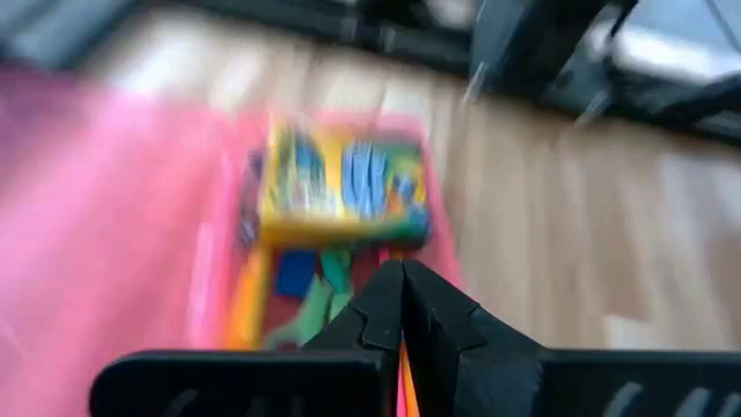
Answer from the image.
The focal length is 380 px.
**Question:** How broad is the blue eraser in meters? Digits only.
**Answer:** 0.019

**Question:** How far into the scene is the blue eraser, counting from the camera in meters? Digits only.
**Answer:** 0.205

